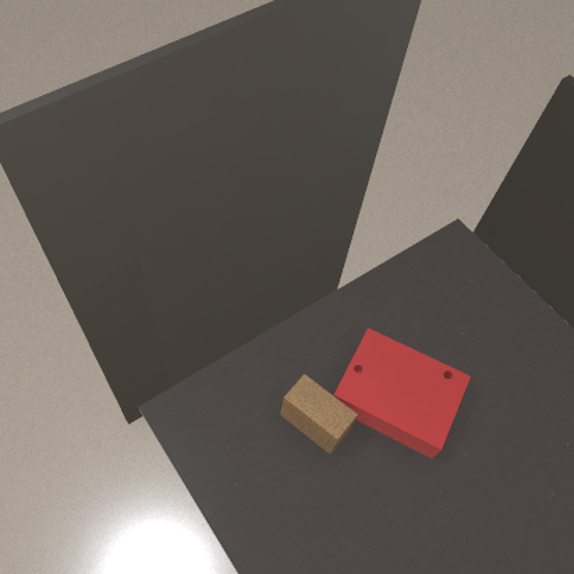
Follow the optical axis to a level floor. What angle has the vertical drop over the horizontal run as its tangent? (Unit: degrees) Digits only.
58
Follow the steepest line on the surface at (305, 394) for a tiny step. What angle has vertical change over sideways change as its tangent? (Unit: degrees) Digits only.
0
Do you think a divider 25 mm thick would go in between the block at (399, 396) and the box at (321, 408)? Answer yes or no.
no
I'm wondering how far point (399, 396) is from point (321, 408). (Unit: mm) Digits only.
148
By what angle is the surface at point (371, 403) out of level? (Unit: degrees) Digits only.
1
